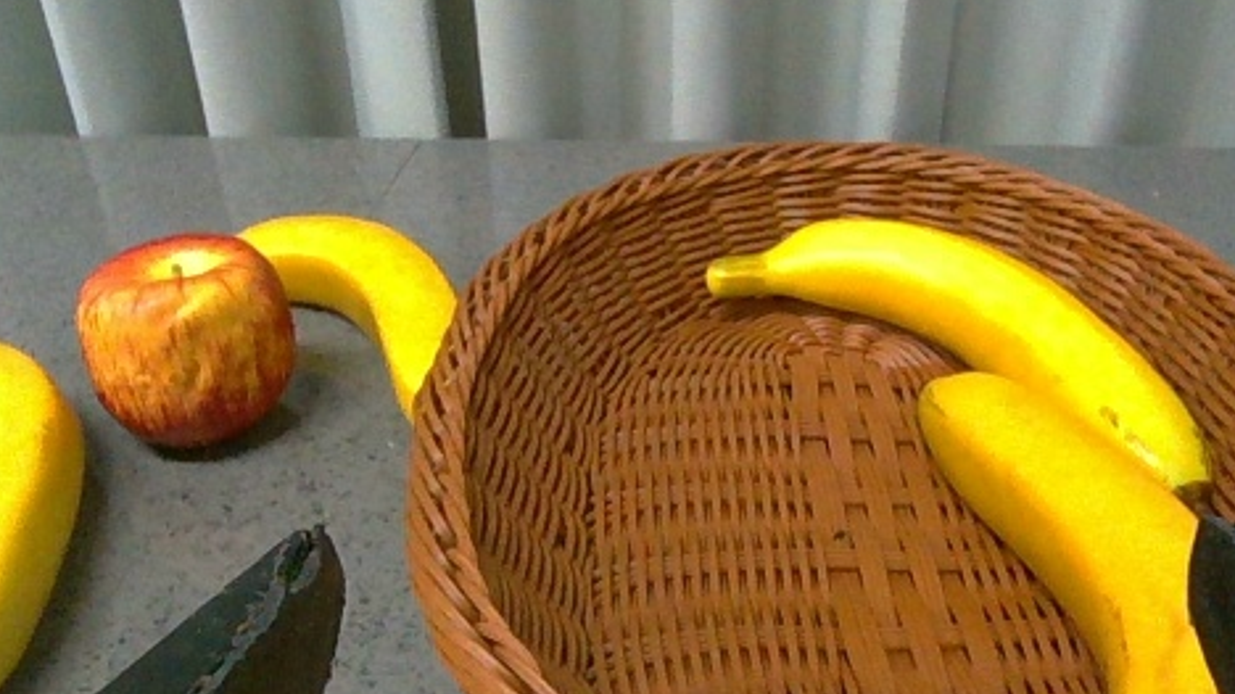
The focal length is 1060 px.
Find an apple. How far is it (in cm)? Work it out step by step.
Position in the image: (186, 320)
Edges: (163, 237), (214, 442)
Apparent size = √((214 - 163)² + (442 - 237)²) = 211 px
Physical size ≈ 7.5 cm
Depth = focal length × physical size / apparent size = 1060 × 7.5 / 211 = 37.7 cm
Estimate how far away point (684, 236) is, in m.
0.423
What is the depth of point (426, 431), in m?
0.278
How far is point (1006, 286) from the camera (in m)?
0.373
